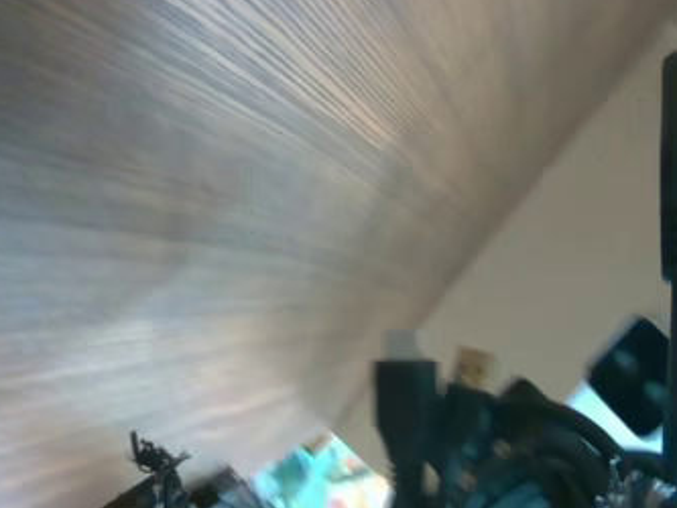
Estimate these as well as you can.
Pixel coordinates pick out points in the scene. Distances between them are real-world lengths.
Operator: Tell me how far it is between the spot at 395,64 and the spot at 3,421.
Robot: 0.235 m
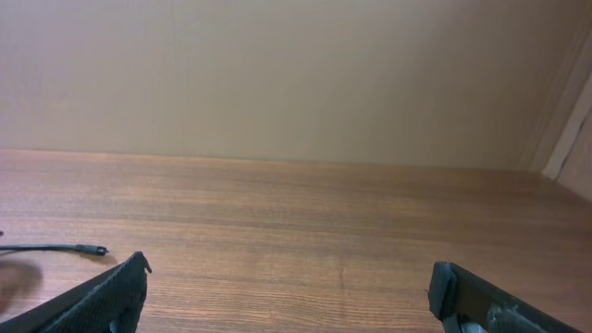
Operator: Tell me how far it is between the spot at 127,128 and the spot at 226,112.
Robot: 0.208 m
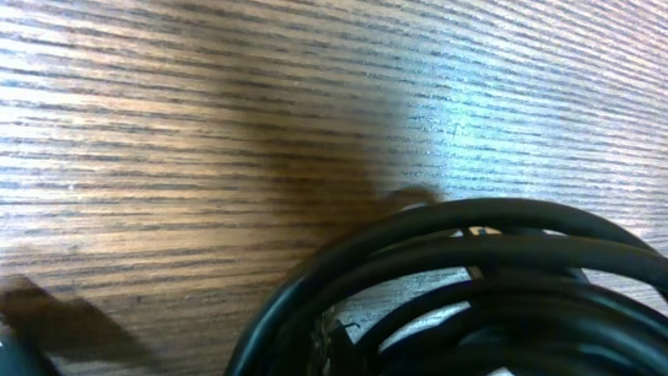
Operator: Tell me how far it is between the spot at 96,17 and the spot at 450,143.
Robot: 0.081 m
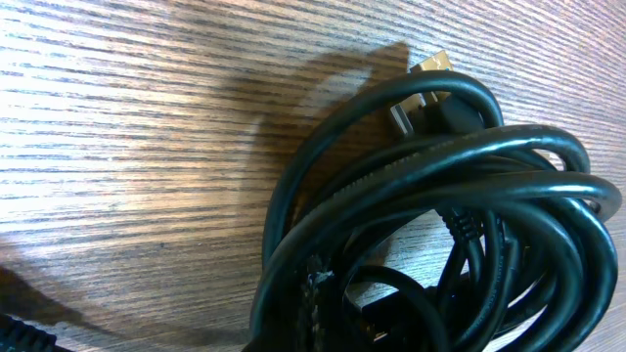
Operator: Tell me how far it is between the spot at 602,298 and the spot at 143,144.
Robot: 0.128 m
